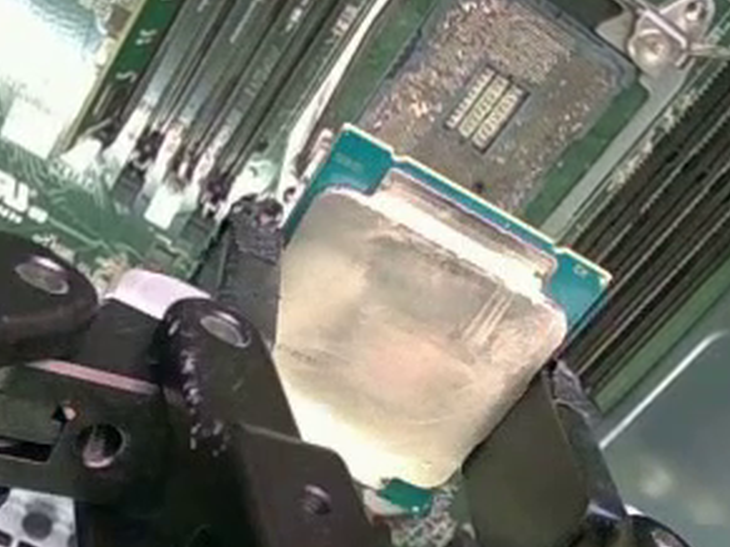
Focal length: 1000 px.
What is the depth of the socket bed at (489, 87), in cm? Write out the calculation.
Physical size: about 5.0 cm
Opposite edges: (416, 38), (577, 145)
Apparent size = sqrt((577 - 416)^2 + (145 - 38)^2) = 193 px
Distance = focal length * physical size / apparent size = 1000 * 5.0 / 193 = 25.9 cm
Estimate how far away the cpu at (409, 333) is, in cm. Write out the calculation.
Physical size: about 4.1 cm
Opposite edges: (280, 259), (517, 395)
Apparent size = sqrt((517 - 280)^2 + (395 - 259)^2) = 273 px
Distance = focal length * physical size / apparent size = 1000 * 4.1 / 273 = 15.0 cm
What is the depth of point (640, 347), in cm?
28.9
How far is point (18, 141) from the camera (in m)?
0.259
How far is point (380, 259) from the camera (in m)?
0.138
